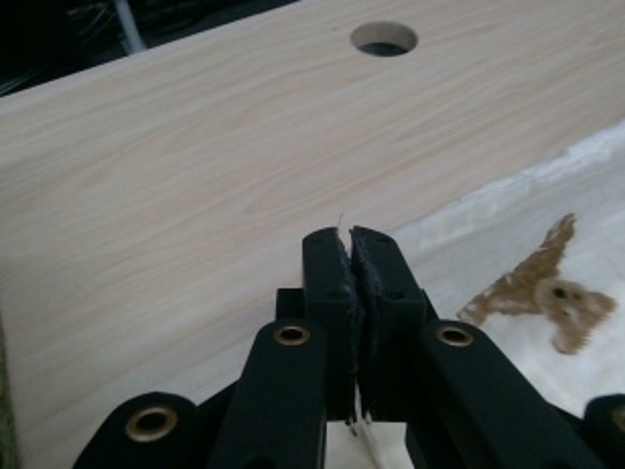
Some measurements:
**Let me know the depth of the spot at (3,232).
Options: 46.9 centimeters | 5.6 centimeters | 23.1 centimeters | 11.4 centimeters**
23.1 centimeters

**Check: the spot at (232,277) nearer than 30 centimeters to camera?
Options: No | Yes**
Yes

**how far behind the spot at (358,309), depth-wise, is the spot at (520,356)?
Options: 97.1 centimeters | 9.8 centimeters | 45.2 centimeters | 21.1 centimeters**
9.8 centimeters

